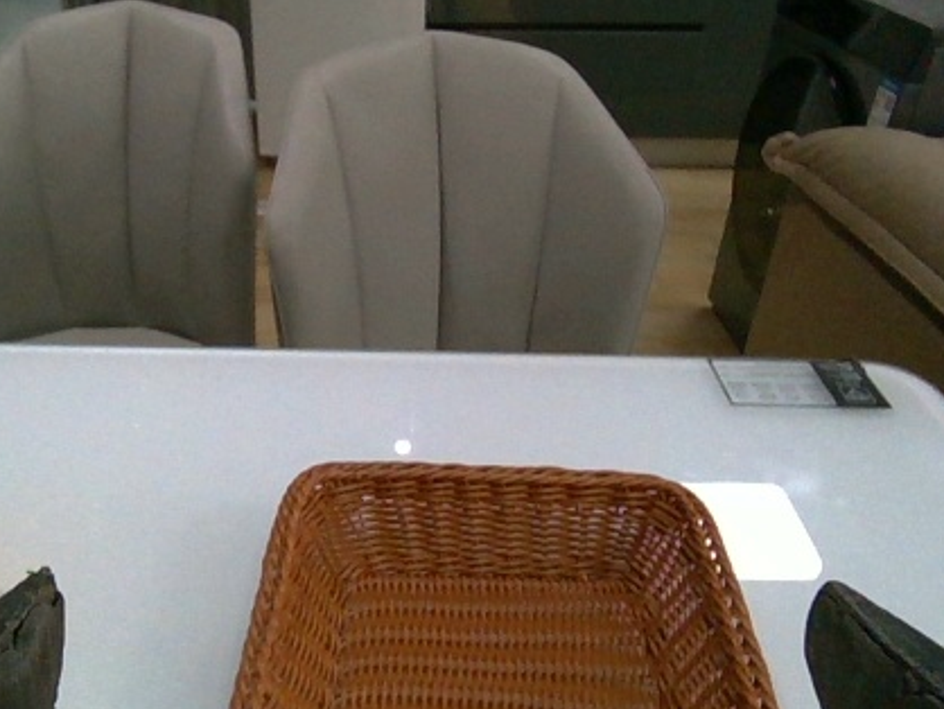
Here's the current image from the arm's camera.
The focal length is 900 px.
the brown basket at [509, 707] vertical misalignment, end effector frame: Down by 31 cm
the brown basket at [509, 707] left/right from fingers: Right by 7 cm
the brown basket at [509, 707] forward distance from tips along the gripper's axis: 26 cm
